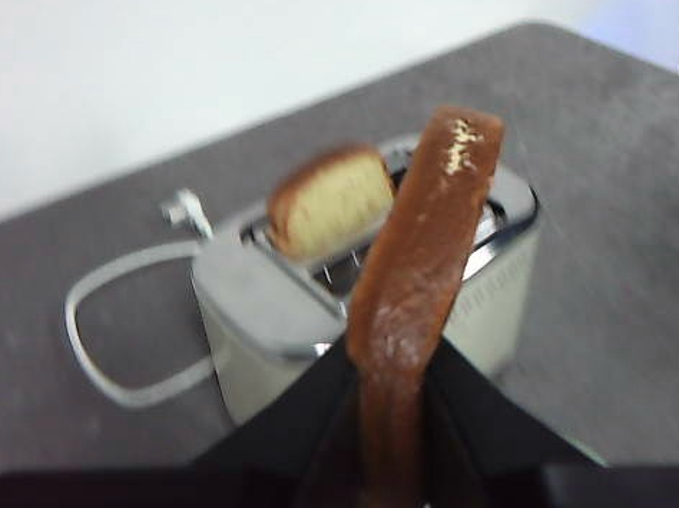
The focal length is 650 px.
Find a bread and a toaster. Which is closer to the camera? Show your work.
Bread: pixel (416, 298), depth ≈ 10.4 cm
Toaster: pixel (259, 292), depth ≈ 42.2 cm
Comparison: 10.4 < 42.2
Closer: bread
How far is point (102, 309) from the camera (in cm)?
65.9
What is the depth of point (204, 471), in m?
0.058
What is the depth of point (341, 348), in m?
0.114
